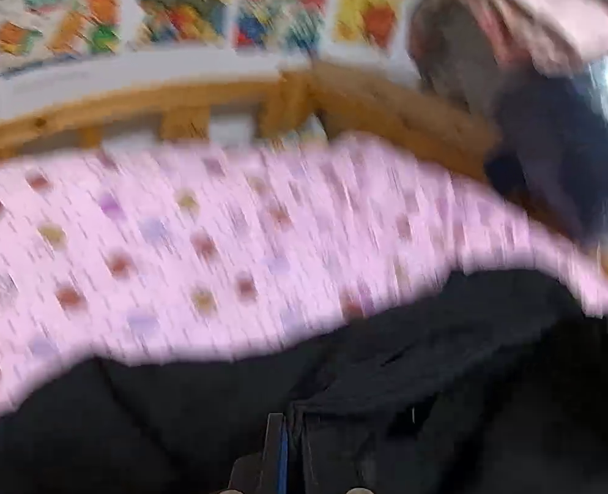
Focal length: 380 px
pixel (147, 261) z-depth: 25.4 centimetres
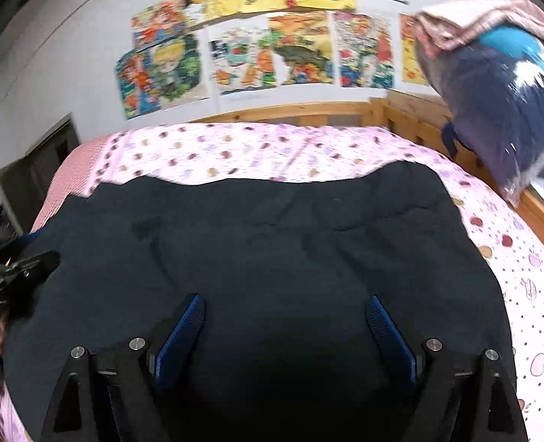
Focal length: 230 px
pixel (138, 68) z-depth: 81.3 centimetres
